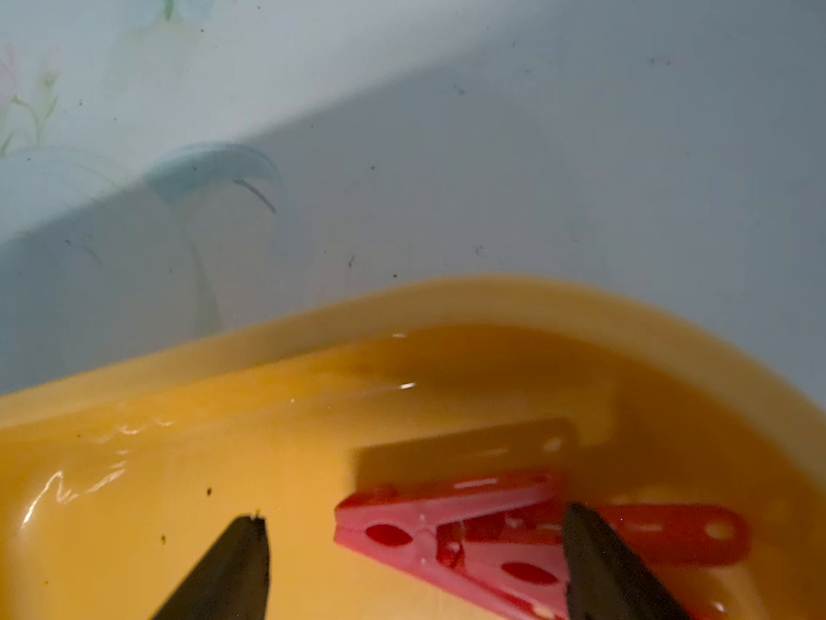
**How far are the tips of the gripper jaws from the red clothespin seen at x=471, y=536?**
25 mm.

